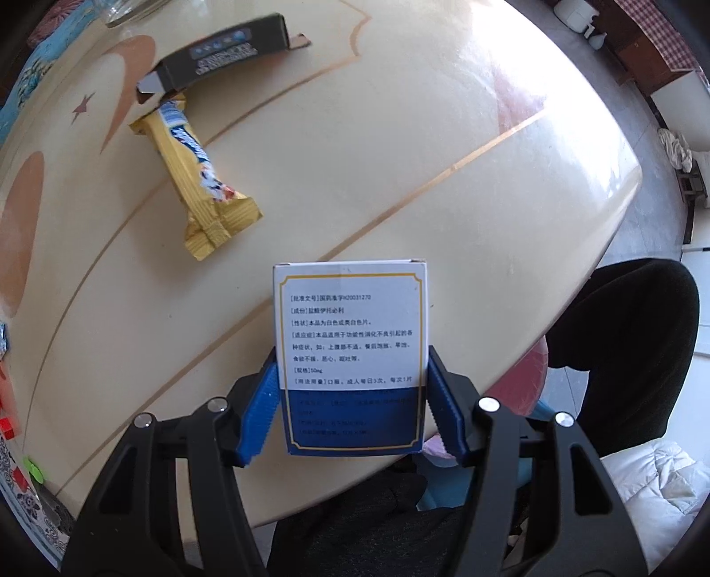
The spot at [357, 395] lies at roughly 0.10 m from the camera.
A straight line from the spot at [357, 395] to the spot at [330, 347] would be 0.02 m long.
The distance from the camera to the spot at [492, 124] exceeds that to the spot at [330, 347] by 0.04 m.
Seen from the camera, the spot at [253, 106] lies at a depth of 0.13 m.
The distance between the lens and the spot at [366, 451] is 0.10 m.
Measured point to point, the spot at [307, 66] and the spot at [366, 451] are 0.22 m apart.
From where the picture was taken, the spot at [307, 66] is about 0.13 m away.
